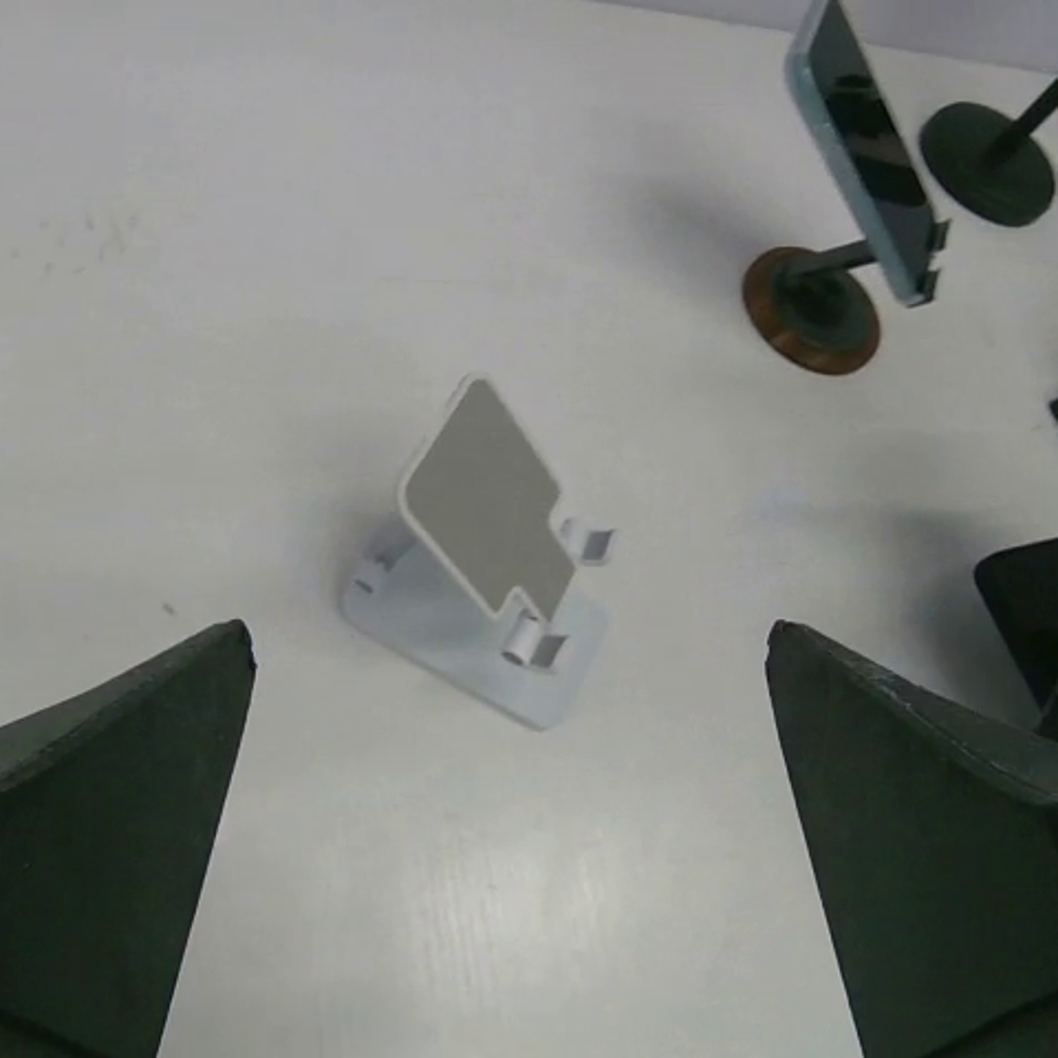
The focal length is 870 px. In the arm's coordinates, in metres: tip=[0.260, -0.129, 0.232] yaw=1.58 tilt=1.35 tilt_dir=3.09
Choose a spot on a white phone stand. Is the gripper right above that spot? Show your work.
White phone stand: at (457, 530)
Spot straight below the gripper: (360, 824)
Error right in the image ≈ 0.014 m
Error up in the image ≈ 0.083 m
Image right, in the arm's axes = (cos(yaw), sin(yaw)) = (cos(1.58), sin(1.58)) = (-0.009, 1.000)
Image up, in the arm's axes = (-sin(yaw), cos(yaw)) = (-1.000, -0.009)
Move = error right × image right + error up × image up = 0.014 × (-0.009, 1.000) + 0.083 × (-1.000, -0.009) = (-0.083, 0.013) m
New position = tip + move = (0.260, -0.129) + (-0.083, 0.013) = (0.177, -0.116) m
Length of the move = √((-0.083)² + 0.013²) = 0.084 m
Lined up (within 0.02 m)? 0.084 ≥ 0.02, so no
